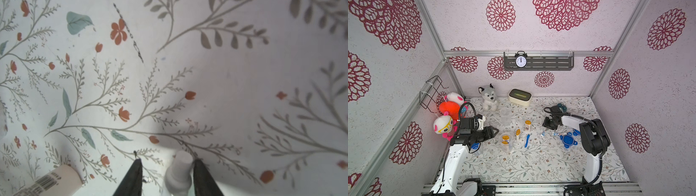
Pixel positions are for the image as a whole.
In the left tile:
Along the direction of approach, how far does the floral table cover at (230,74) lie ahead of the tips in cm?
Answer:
1.4 cm
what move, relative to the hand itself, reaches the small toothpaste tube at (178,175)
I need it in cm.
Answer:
Right 0.7 cm / down 0.5 cm / back 0.1 cm
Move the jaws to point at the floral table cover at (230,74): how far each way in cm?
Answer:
Right 3.5 cm / up 5.8 cm
